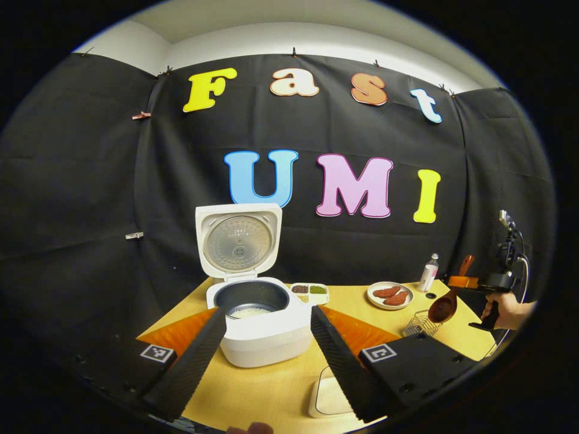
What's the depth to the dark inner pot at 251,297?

56.0 centimeters

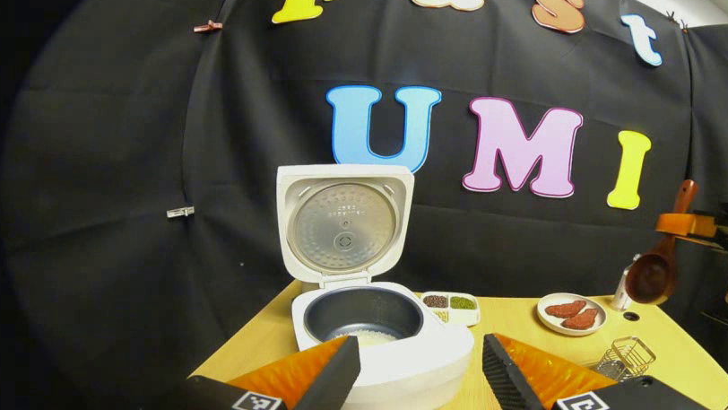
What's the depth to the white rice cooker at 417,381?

29.1 centimeters

